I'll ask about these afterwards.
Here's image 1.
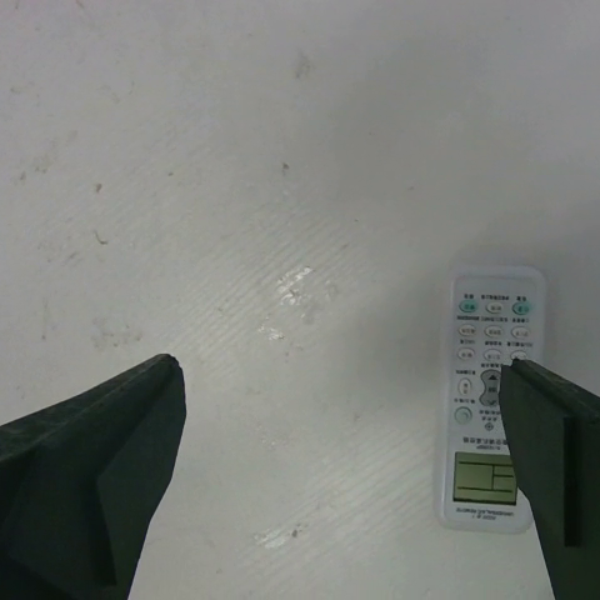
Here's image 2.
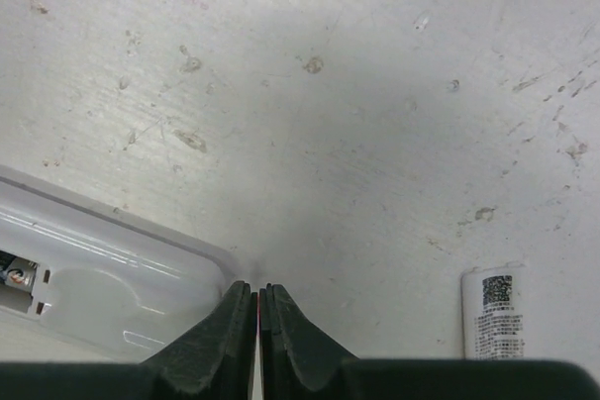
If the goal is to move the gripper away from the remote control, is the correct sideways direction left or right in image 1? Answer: left
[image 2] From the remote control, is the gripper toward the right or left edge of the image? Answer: right
